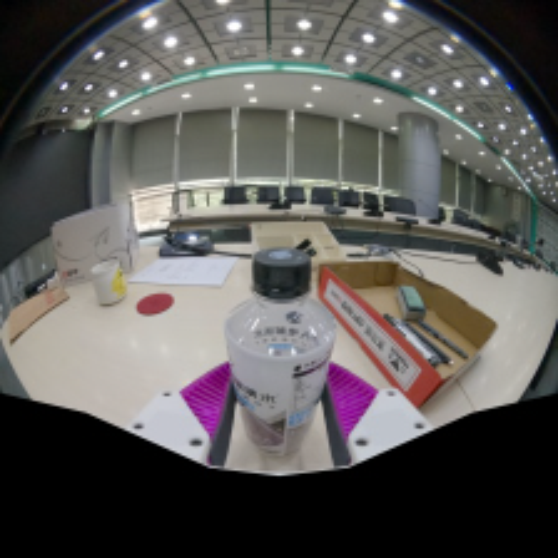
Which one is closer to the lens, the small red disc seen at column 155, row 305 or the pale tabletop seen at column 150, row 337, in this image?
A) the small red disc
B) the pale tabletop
B) the pale tabletop
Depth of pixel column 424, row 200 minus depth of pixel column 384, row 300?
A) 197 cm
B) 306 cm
B) 306 cm
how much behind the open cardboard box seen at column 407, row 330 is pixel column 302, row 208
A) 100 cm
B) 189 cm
B) 189 cm
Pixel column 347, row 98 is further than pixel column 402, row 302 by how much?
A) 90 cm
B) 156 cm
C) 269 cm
C) 269 cm
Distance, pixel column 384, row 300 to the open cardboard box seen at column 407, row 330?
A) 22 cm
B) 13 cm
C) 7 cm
B) 13 cm
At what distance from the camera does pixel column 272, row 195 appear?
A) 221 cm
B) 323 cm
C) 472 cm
C) 472 cm
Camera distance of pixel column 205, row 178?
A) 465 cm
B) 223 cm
A) 465 cm
